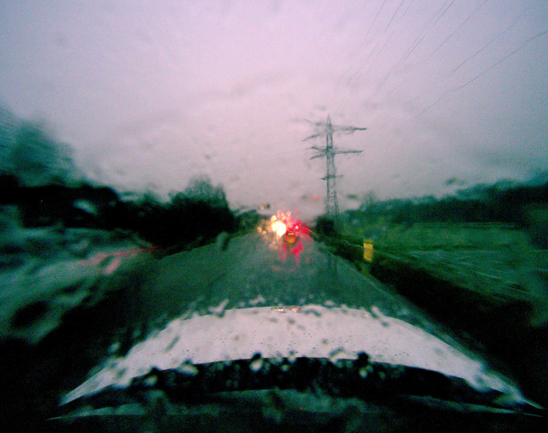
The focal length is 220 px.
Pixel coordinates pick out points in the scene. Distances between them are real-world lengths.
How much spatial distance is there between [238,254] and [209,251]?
230 cm

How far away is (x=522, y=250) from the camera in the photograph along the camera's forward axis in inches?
917

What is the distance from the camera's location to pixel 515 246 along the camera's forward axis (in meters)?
25.7

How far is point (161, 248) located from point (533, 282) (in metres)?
17.9

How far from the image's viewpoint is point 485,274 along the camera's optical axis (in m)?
12.3

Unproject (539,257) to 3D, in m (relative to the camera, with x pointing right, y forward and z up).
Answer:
(23.42, 18.44, -3.55)

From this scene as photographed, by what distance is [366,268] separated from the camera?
7.04m

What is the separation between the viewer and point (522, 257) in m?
17.6

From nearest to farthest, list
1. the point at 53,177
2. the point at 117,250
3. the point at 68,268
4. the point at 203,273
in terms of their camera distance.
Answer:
the point at 68,268 → the point at 117,250 → the point at 203,273 → the point at 53,177

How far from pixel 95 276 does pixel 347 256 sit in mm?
8279

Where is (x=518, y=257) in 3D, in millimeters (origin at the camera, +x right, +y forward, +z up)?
(21610, 18541, -3607)

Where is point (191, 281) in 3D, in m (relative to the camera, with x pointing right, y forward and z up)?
(-2.21, 6.17, -1.73)

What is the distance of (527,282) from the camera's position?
1143 cm

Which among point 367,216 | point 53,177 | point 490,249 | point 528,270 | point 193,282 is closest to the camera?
point 193,282

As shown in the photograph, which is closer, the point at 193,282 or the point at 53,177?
the point at 193,282

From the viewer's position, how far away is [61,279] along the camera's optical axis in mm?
2989

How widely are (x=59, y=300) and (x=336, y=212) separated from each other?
91.5ft

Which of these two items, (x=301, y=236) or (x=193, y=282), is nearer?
(x=193, y=282)

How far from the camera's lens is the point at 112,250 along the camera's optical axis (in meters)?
3.90

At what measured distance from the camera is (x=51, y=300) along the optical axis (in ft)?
9.27

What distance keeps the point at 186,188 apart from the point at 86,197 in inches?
870

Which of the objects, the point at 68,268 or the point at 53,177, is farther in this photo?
the point at 53,177

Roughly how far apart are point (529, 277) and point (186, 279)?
1875 cm
